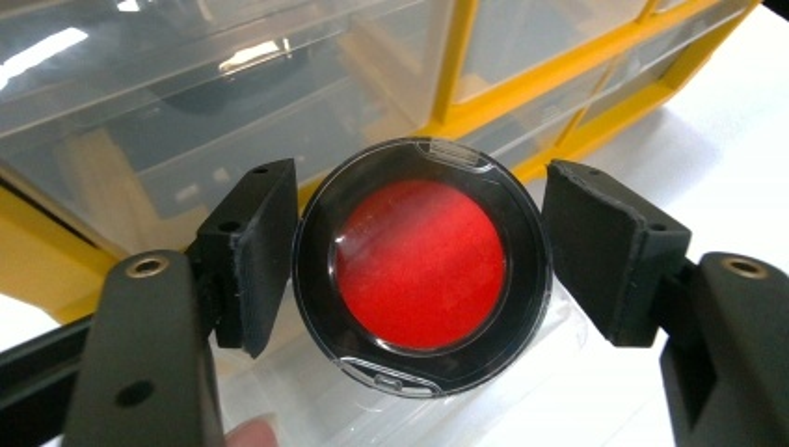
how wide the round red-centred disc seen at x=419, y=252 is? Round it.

3 centimetres

